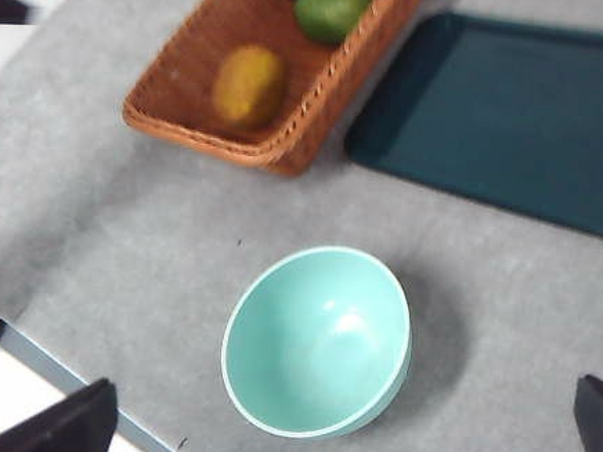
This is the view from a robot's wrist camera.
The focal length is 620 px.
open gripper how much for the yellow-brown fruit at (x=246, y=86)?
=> about 2.3 inches
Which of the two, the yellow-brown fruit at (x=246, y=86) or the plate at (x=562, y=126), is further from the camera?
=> the yellow-brown fruit
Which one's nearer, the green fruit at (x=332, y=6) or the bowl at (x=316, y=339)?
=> the bowl
